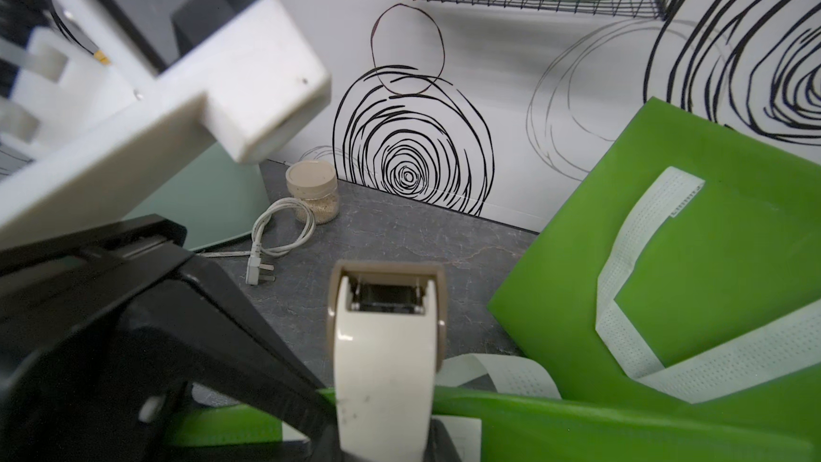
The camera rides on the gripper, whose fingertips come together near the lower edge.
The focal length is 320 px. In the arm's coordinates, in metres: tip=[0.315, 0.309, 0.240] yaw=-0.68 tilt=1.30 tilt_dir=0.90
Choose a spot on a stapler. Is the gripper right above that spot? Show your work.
Stapler: at (384, 368)
Spot straight below the gripper: (382, 438)
Offset right in the picture ~ 0.002 m
Offset up in the picture ~ -0.001 m
Picture right, in the arm's axes = (cos(yaw), sin(yaw)) = (cos(-0.68), sin(-0.68)) = (0.778, -0.629)
Picture up, in the arm's axes = (-sin(yaw), cos(yaw)) = (0.629, 0.778)
Move = offset right * picture right + offset up * picture up = 0.002 * (0.778, -0.629) + (-0.001) * (0.629, 0.778) = (0.001, -0.002) m
Goal = tip + move = (0.315, 0.309) + (0.001, -0.002) = (0.316, 0.307) m
Length of the move = sqrt(0.001**2 + (-0.002)**2) = 0.002 m
Lined up (within 0.02 m)? 0.002 < 0.02, so yes
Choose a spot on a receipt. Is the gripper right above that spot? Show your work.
Receipt: at (466, 432)
Spot straight below the gripper: (382, 438)
Offset right in the picture ~ 0.029 m
Offset up in the picture ~ 0.008 m
Picture right, in the arm's axes = (cos(yaw), sin(yaw)) = (cos(-0.68), sin(-0.68)) = (0.778, -0.629)
Picture up, in the arm's axes = (-sin(yaw), cos(yaw)) = (0.629, 0.778)
Move = offset right * picture right + offset up * picture up = 0.029 * (0.778, -0.629) + 0.008 * (0.629, 0.778) = (0.028, -0.012) m
Goal = tip + move = (0.315, 0.309) + (0.028, -0.012) = (0.343, 0.297) m
Length of the move = sqrt(0.028**2 + (-0.012)**2) = 0.030 m
Lined up (within 0.02 m)? 0.030 >= 0.02, so no
